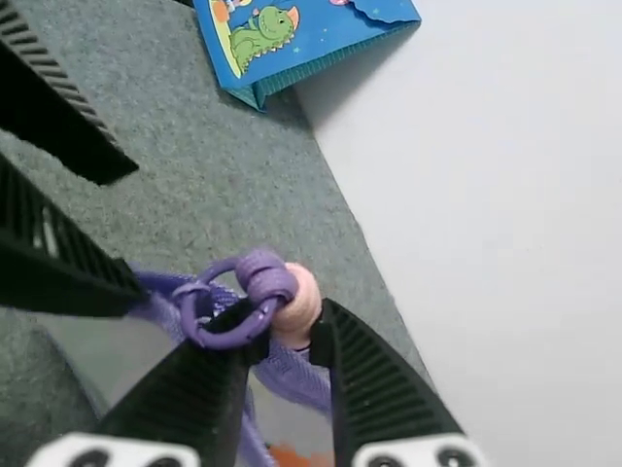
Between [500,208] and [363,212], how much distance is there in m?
0.165

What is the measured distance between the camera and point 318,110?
0.602 meters

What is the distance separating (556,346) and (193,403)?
0.437 m

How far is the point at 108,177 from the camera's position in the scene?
14.0 cm

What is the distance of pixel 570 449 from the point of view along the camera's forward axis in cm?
42.2

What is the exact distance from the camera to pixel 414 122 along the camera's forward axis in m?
0.506

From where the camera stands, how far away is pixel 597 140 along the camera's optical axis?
15.48 inches

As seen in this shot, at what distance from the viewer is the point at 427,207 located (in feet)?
1.657

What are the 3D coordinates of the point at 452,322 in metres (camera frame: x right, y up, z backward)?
(0.165, -0.105, -0.495)

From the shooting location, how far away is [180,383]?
0.297ft

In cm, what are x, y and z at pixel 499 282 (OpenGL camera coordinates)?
(20.1, -5.6, -45.8)

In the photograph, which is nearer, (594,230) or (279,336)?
(279,336)

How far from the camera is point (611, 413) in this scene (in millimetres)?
396

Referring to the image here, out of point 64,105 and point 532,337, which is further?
point 532,337

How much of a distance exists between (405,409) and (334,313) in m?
0.041

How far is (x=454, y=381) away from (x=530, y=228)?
190mm

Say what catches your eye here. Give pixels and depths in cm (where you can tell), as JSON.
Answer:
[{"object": "blue card", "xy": [292, 43]}, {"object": "white wall", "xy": [506, 196], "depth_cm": 44.6}]

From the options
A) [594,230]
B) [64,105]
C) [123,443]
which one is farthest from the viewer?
[594,230]
